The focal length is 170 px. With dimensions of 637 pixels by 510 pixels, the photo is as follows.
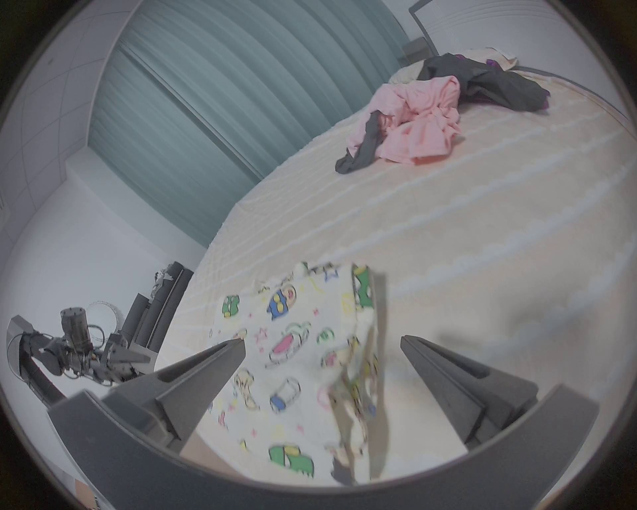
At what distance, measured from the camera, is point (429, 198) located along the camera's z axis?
19.8 centimetres

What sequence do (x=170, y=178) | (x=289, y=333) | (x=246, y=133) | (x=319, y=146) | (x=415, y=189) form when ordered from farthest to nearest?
(x=170, y=178) → (x=246, y=133) → (x=319, y=146) → (x=415, y=189) → (x=289, y=333)

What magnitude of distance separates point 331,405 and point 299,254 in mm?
242

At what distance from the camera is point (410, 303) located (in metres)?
0.148

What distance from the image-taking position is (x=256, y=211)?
29.52 inches

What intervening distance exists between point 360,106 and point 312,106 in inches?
15.00

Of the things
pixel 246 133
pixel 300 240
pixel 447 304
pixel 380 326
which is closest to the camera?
pixel 447 304

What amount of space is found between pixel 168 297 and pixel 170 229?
0.962m

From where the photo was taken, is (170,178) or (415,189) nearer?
(415,189)

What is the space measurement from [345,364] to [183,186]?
2.342 metres

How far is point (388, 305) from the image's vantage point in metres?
0.161

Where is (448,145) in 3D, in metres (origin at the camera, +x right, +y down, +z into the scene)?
(0.211, -0.176, 0.205)

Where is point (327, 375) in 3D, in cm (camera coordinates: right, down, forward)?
(0.8, 9.7, 12.2)

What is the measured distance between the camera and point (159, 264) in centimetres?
195.6

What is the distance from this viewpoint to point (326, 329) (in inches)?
6.59

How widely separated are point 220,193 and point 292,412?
2069 millimetres

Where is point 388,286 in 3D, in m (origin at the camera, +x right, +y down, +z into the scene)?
(0.074, 0.033, 0.173)

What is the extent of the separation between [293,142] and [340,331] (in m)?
1.574

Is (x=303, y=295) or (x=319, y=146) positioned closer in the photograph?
(x=303, y=295)

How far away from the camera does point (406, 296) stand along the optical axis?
153mm

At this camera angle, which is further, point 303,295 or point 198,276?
point 198,276

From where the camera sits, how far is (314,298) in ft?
0.636

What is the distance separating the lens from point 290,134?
4.133ft
